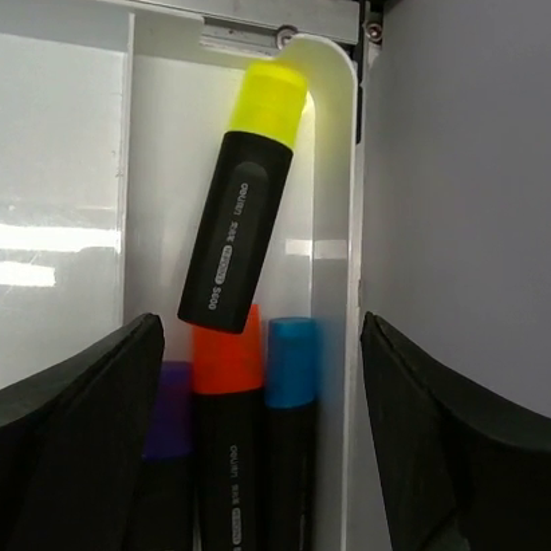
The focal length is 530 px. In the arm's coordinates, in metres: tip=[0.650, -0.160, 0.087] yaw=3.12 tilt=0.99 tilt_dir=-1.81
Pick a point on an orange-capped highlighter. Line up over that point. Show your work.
Orange-capped highlighter: pixel (227, 361)
Where the gripper would land: (230, 322)
Gap right in the image ≈ 0.001 m
Gap up in the image ≈ -0.014 m
Image right, in the arm's axes = (cos(yaw), sin(yaw)) = (cos(3.12), sin(3.12)) = (-1.000, 0.022)
Image up, in the arm's axes = (-sin(yaw), cos(yaw)) = (-0.022, -1.000)
Move = gap right × image right + gap up × image up = 0.001 × (-1.000, 0.022) + (-0.014) × (-0.022, -1.000) = (-0.001, 0.014) m
New position = tip + move = (0.650, -0.160) + (-0.001, 0.014) = (0.649, -0.146) m
Distance to move = √((-0.001)² + 0.014²) = 0.014 m
Lined up before moving (within 0.02 m)? 0.014 < 0.02, so yes
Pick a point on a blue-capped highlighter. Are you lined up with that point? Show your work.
Blue-capped highlighter: pixel (292, 335)
Where the gripper would land: (230, 322)
Gap right in the image ≈ 0.026 m
Gap up in the image ≈ -0.005 m
Image right, in the arm's axes = (cos(yaw), sin(yaw)) = (cos(3.12), sin(3.12)) = (-1.000, 0.022)
Image up, in the arm's axes = (-sin(yaw), cos(yaw)) = (-0.022, -1.000)
Move = gap right × image right + gap up × image up = 0.026 × (-1.000, 0.022) + (-0.005) × (-0.022, -1.000) = (-0.026, 0.006) m
New position = tip + move = (0.650, -0.160) + (-0.026, 0.006) = (0.624, -0.154) m
Distance to move = √((-0.026)² + 0.006²) = 0.027 m
Lined up (within 0.02 m)? 0.027 ≥ 0.02, so no
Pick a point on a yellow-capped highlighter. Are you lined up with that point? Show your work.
Yellow-capped highlighter: pixel (248, 181)
Where the gripper would land: (230, 322)
Gap right in the image ≈ 0.005 m
Gap up in the image ≈ 0.050 m
Image right, in the arm's axes = (cos(yaw), sin(yaw)) = (cos(3.12), sin(3.12)) = (-1.000, 0.022)
Image up, in the arm's axes = (-sin(yaw), cos(yaw)) = (-0.022, -1.000)
Move = gap right × image right + gap up × image up = 0.005 × (-1.000, 0.022) + 0.050 × (-0.022, -1.000) = (-0.006, -0.050) m
New position = tip + move = (0.650, -0.160) + (-0.006, -0.050) = (0.644, -0.210) m
Distance to move = √((-0.006)² + (-0.050)²) = 0.050 m
Lined up (within 0.02 m)? 0.050 ≥ 0.02, so no
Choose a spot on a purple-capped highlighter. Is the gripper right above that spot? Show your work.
Purple-capped highlighter: pixel (158, 532)
Where the gripper would land: (230, 322)
Gap right in the image ≈ -0.021 m
Gap up in the image ≈ -0.075 m
Image right, in the arm's axes = (cos(yaw), sin(yaw)) = (cos(3.12), sin(3.12)) = (-1.000, 0.022)
Image up, in the arm's axes = (-sin(yaw), cos(yaw)) = (-0.022, -1.000)
Move = gap right × image right + gap up × image up = -0.021 × (-1.000, 0.022) + (-0.075) × (-0.022, -1.000) = (0.023, 0.075) m
New position = tip + move = (0.650, -0.160) + (0.023, 0.075) = (0.673, -0.085) m
Distance to move = √(0.023² + 0.075²) = 0.078 m
Lined up (within 0.02 m)? 0.078 ≥ 0.02, so no
